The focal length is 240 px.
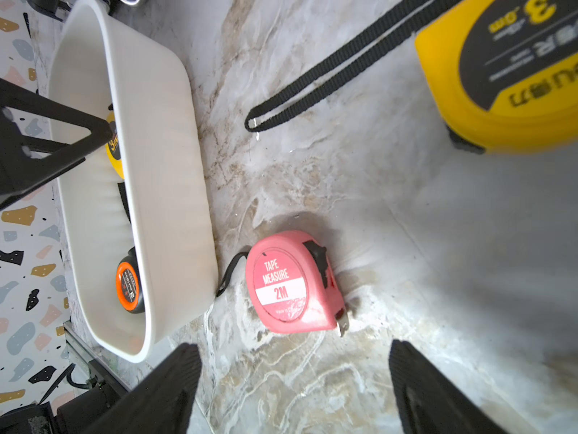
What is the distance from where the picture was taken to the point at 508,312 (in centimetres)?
10.0

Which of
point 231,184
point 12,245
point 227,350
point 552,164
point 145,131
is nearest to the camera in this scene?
point 552,164

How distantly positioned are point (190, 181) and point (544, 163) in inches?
7.86

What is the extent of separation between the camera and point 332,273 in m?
0.145

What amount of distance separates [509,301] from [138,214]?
0.643 ft

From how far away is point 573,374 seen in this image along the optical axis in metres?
0.090

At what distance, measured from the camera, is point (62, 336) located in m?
0.616

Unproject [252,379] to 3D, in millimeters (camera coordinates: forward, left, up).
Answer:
(205, 30, -126)

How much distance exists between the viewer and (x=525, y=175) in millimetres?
92

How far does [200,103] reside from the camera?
0.207 meters

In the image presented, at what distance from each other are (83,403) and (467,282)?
1.806 feet

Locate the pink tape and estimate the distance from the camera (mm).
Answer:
(289, 285), 143 mm

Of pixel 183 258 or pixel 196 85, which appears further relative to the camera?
pixel 196 85

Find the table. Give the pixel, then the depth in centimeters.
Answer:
(366, 187), 13.0 centimeters

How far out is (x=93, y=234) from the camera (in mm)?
263

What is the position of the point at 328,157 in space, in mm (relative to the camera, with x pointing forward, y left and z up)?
(142, -23, 33)

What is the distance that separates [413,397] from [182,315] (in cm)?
15.4

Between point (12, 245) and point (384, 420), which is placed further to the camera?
point (12, 245)

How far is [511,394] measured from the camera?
0.334ft
